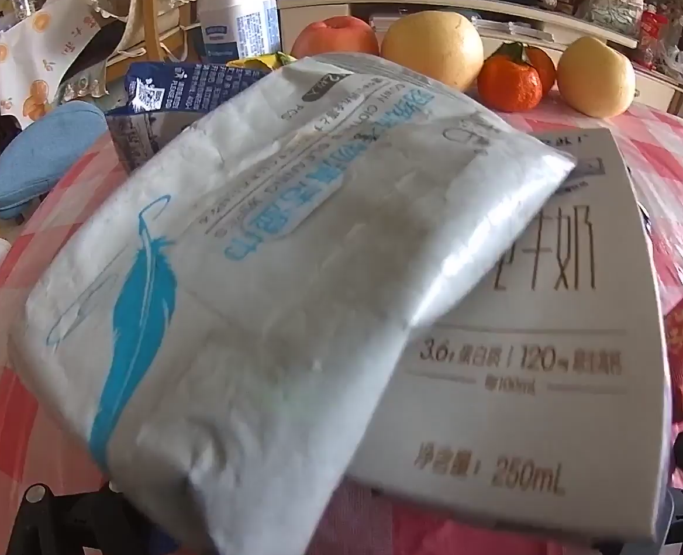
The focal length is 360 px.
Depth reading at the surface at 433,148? 8.0 cm
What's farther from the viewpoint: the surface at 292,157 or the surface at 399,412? the surface at 292,157
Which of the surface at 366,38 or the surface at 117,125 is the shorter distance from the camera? the surface at 117,125
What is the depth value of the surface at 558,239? 7.2 cm
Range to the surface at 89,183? 25.4 cm
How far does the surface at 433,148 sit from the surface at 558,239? 3.7 cm
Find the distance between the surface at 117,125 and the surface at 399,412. 12.4 cm
